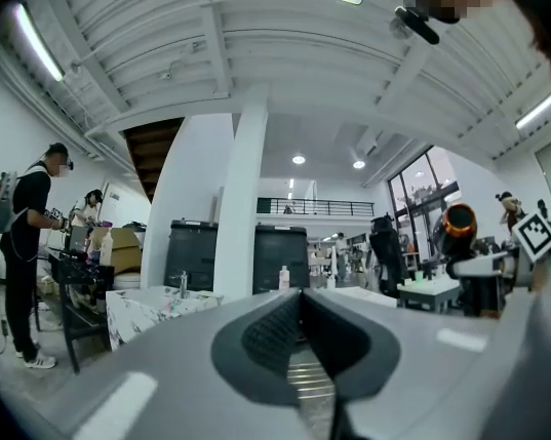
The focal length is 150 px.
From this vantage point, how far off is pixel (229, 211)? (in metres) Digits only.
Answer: 1.08
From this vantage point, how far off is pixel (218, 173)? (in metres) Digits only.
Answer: 2.71
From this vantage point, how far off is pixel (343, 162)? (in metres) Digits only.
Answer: 6.22
